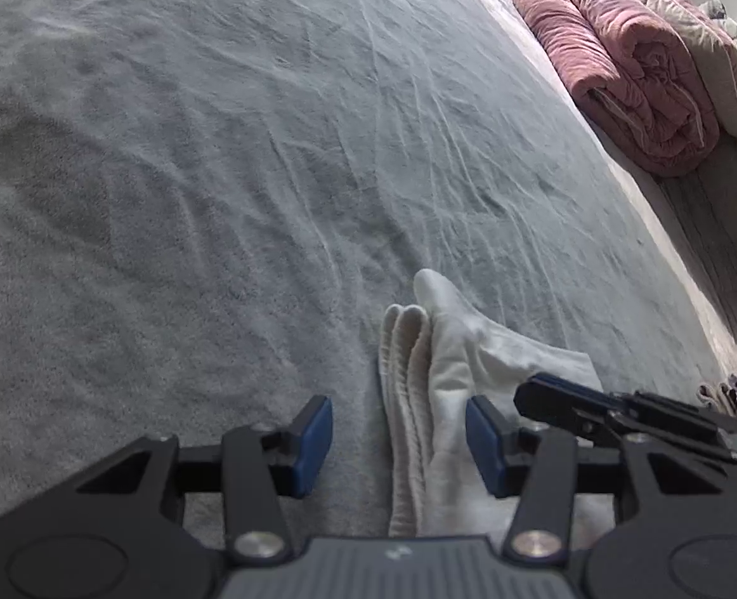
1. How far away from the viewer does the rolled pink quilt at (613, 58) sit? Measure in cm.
85.5 cm
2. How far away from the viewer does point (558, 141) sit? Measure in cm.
60.5 cm
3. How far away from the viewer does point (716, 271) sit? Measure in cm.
91.2 cm
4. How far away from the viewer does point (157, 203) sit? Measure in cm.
17.1 cm
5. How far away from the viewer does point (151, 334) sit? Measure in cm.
14.8 cm
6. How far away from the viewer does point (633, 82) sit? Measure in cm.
86.7 cm
